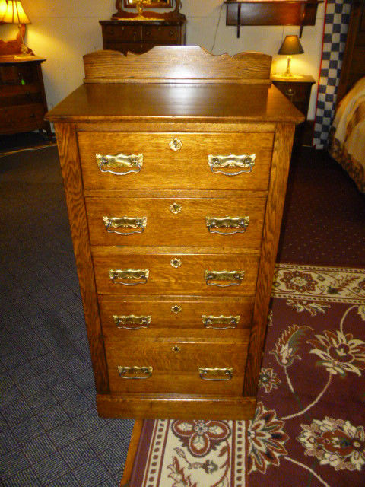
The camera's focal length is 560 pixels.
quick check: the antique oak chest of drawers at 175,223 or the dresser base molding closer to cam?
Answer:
antique oak chest of drawers
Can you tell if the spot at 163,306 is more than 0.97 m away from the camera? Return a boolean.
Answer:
true
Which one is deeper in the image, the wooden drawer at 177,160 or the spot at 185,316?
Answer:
spot at 185,316
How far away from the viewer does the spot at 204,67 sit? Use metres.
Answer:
2.28
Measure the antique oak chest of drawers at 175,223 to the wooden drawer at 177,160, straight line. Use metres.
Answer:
0.24
